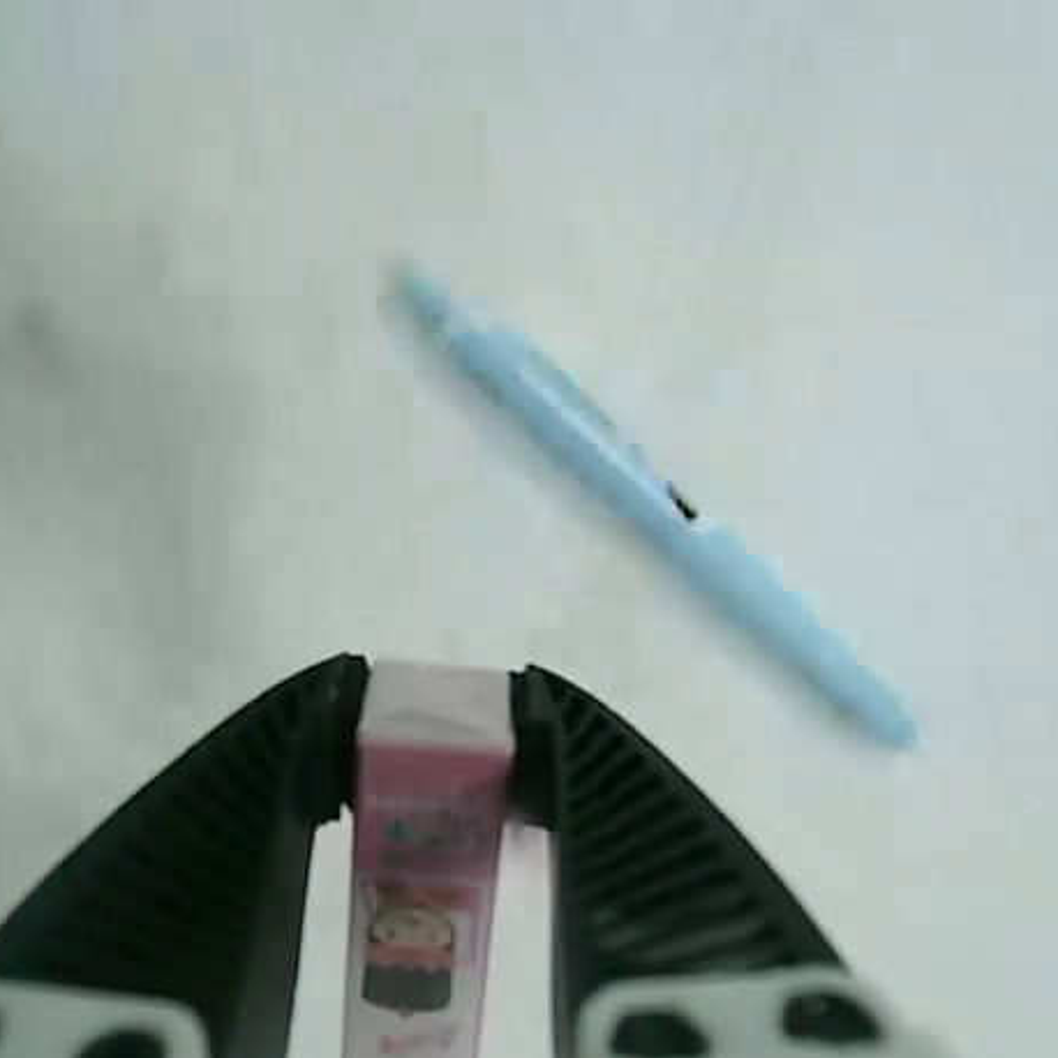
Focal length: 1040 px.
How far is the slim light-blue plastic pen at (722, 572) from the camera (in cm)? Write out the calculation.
Real span: about 15.4 cm
Endpoints: (399, 266), (907, 747)
Span in the image = sqrt((907 - 399)^2 + (747 - 266)^2) = 700 px
Distance from the camera = focal length * real span / span in the image = 1040 * 15.4 / 700 = 22.9 cm
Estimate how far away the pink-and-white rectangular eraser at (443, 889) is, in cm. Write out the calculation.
Real span: about 1.7 cm
Endpoints: (352, 884), (495, 892)
Span in the image = sqrt((495 - 352)^2 + (892 - 884)^2) = 143 px
Distance from the camera = focal length * real span / span in the image = 1040 * 1.7 / 143 = 12.4 cm
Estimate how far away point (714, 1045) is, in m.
0.07
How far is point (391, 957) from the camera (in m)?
0.13
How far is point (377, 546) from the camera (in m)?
0.21
